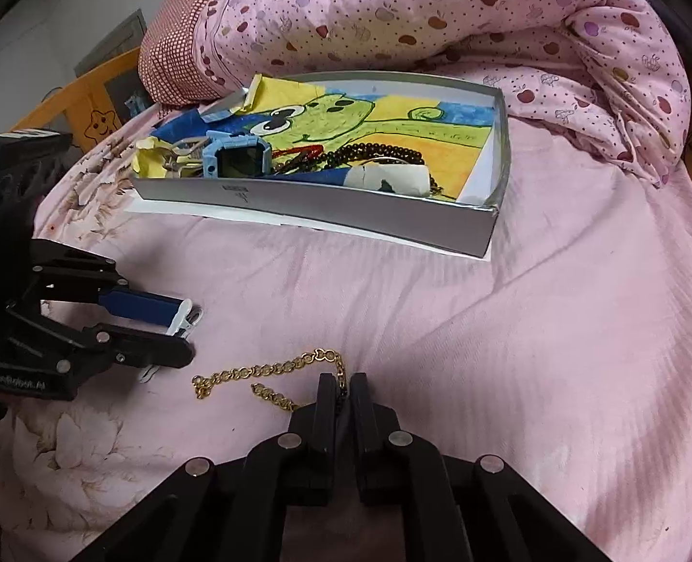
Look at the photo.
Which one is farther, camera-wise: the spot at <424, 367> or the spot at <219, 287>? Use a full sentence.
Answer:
Between the spot at <424, 367> and the spot at <219, 287>, the one lying at greater depth is the spot at <219, 287>.
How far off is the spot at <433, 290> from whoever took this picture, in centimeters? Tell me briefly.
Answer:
The depth of the spot at <433, 290> is 13.9 cm.
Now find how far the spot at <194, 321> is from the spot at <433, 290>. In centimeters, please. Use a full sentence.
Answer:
The segment joining the spot at <433, 290> and the spot at <194, 321> has a length of 12.9 cm.
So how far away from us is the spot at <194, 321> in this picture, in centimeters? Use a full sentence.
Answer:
Looking through the camera, the spot at <194, 321> is about 15.0 cm away.
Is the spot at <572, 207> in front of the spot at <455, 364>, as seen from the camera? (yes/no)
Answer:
no
